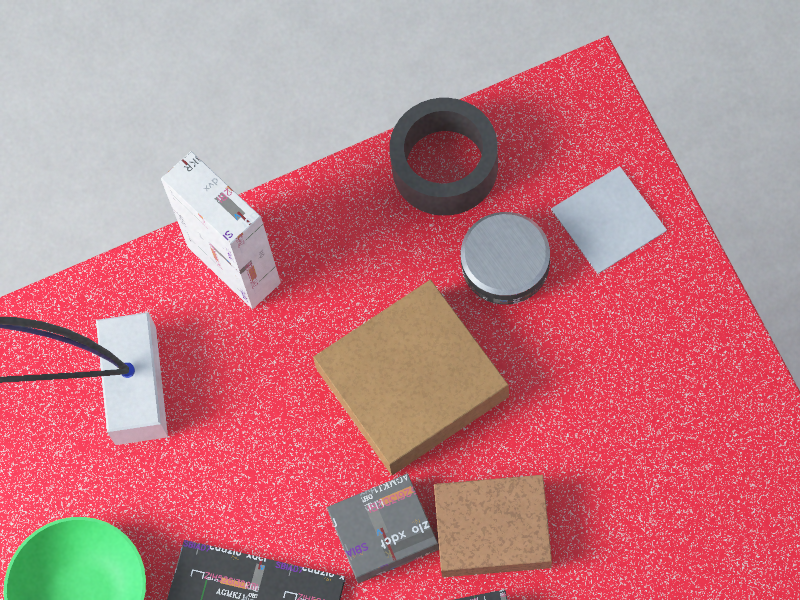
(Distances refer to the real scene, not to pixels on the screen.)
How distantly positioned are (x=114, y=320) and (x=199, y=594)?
270mm

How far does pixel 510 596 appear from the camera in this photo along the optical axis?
201.9 cm

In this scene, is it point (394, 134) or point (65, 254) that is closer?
point (394, 134)

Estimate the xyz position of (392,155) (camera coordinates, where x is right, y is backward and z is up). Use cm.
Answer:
(-0.7, -212.1, 13.9)

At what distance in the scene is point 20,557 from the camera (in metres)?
2.022

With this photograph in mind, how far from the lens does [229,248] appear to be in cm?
197.9

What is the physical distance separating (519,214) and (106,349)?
16.27 inches

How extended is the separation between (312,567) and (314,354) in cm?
20.7

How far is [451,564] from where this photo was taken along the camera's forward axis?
2002mm

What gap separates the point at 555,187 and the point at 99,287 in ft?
1.490

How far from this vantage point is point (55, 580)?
2043 millimetres

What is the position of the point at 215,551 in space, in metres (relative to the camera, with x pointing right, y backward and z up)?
(-0.170, -2.037, -0.232)

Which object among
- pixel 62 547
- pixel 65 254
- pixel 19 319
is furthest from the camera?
pixel 65 254

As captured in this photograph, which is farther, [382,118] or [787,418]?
[382,118]

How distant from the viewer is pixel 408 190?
212.2cm

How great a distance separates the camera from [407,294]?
208.2 cm

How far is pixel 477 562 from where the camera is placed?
2.001 metres
